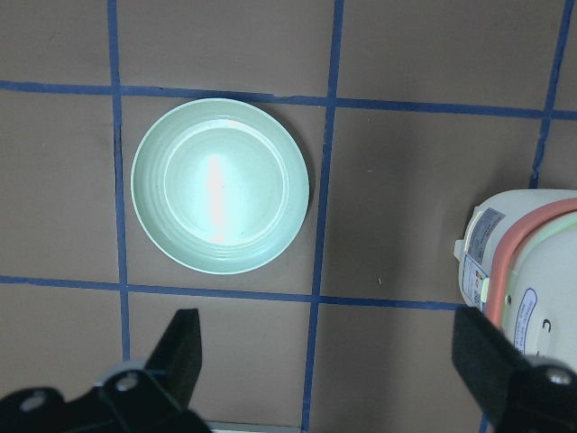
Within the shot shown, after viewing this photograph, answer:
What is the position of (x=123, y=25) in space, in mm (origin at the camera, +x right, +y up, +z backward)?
(-187, 210, -460)

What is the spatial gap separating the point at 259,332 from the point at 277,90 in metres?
0.292

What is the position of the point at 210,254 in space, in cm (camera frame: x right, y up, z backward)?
(-9.8, -4.7, -49.8)

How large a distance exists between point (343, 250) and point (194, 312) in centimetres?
37.4

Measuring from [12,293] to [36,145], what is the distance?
0.619 ft

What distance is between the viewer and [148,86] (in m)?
0.470

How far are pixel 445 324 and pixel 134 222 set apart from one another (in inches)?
15.66

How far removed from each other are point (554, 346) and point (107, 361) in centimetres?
49.2

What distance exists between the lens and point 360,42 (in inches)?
18.01

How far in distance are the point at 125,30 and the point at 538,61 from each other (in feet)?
1.503

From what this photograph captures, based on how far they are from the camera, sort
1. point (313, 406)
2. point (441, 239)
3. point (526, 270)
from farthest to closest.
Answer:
1. point (313, 406)
2. point (441, 239)
3. point (526, 270)

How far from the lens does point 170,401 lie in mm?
95

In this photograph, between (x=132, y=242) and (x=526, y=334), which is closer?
(x=526, y=334)

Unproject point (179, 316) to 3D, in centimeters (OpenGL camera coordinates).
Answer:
(-3.6, -3.2, -13.4)

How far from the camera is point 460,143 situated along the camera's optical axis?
476 mm

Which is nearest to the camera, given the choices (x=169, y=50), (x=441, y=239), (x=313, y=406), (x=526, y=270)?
(x=526, y=270)

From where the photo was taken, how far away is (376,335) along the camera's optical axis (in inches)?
20.37

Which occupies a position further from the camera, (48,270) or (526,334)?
(48,270)

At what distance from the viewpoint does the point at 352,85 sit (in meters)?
0.466

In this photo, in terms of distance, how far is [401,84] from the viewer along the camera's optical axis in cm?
46.5

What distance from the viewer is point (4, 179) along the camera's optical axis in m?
0.492

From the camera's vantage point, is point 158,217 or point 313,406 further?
point 313,406

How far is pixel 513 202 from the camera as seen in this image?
414 millimetres
